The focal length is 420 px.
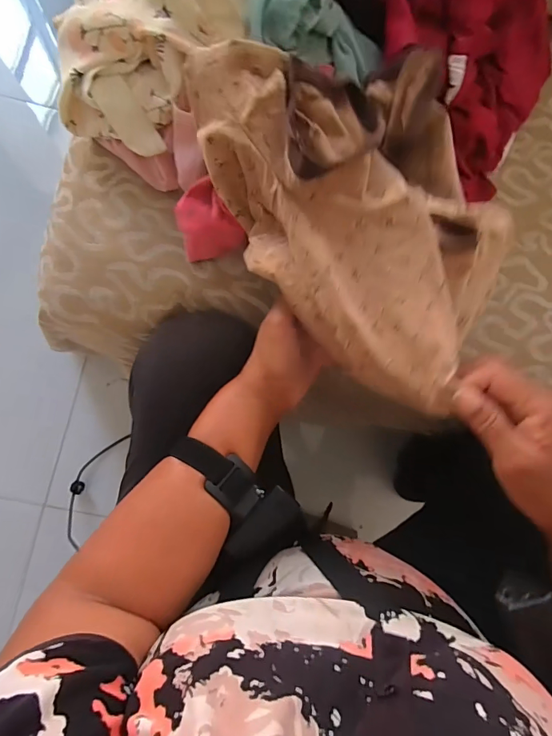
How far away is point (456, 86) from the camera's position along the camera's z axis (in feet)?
1.354

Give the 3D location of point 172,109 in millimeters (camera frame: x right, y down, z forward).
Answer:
(-99, -246, 398)

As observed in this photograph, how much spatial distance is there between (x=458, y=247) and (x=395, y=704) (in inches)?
11.63

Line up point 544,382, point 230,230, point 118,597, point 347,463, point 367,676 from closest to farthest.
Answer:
1. point 367,676
2. point 118,597
3. point 230,230
4. point 544,382
5. point 347,463

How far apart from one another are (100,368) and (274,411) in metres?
0.604

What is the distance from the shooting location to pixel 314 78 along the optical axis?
354mm

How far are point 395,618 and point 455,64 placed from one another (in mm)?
497

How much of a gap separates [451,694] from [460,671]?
2.0 cm

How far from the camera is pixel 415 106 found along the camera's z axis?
0.358 metres

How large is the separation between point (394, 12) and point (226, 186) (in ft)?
0.785

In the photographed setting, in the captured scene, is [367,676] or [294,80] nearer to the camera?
[367,676]

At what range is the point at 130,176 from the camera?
0.462 metres

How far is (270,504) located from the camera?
36.0 centimetres

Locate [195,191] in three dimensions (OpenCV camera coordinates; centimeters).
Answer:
(-7.9, -17.3, 40.9)

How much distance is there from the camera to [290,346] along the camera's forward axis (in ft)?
1.210

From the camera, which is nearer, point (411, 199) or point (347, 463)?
point (411, 199)

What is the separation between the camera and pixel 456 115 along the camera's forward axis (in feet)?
1.411

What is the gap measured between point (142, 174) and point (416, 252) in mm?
308

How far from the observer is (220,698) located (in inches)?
8.59

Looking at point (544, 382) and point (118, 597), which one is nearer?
point (118, 597)

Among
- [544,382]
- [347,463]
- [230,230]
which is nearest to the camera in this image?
[230,230]

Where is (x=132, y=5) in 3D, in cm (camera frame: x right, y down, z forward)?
(-13.0, -33.0, 38.1)

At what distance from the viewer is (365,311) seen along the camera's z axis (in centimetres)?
31.7
